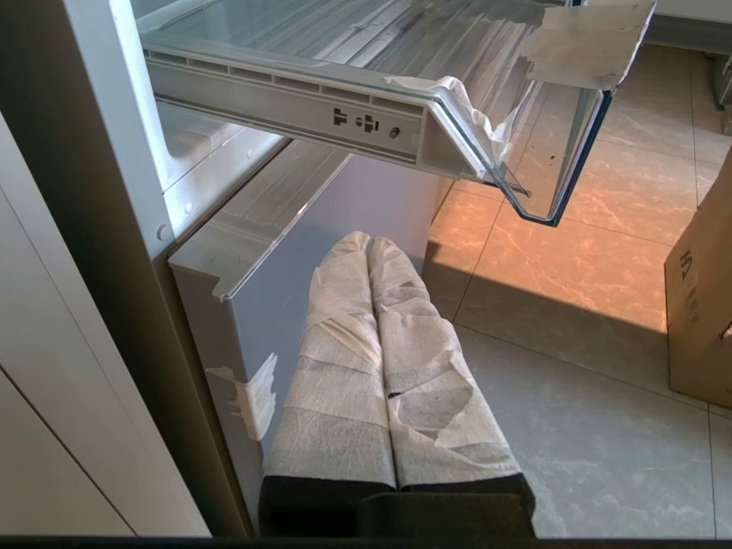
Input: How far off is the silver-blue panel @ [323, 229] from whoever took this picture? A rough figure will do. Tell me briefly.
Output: Measured from the camera, the silver-blue panel @ [323, 229] is 43 centimetres away.
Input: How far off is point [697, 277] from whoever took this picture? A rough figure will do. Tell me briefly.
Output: Measured from the camera, point [697, 277] is 128 centimetres away.
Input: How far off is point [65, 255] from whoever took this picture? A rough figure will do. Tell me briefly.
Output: Measured from the camera, point [65, 255] is 28 centimetres away.
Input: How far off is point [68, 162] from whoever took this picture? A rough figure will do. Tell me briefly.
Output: Measured from the camera, point [68, 162] is 28 centimetres away.
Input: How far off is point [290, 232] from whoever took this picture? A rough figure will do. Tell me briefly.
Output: Measured from the camera, point [290, 232] is 37 centimetres away.
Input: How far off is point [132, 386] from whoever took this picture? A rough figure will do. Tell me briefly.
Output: Measured from the camera, point [132, 386] is 38 centimetres away.
